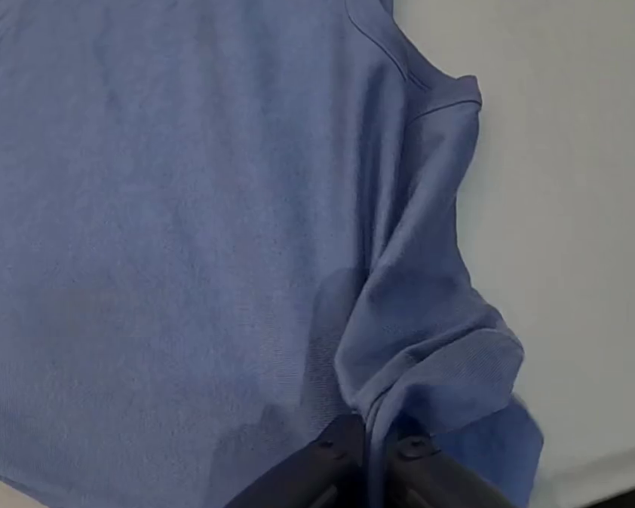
Along the camera's viewing axis, pixel (409,134) is 189 millimetres out.
Along the camera's viewing axis, pixel (134,294) is 184 millimetres out.
Along the camera's viewing axis, pixel (200,59) is 223 millimetres out.
Along the camera's viewing axis, pixel (157,250) is 189 millimetres out.
Along the camera's viewing axis, pixel (603,29) is 212 millimetres out.
Along the camera's viewing axis, pixel (134,70) is 230 millimetres out.
